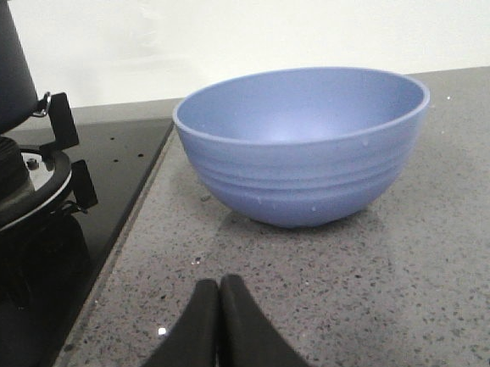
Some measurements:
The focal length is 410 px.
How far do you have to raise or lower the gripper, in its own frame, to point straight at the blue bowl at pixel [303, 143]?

up 26 millimeters

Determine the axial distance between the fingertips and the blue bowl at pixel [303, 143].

86 millimeters

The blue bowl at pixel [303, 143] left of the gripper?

no

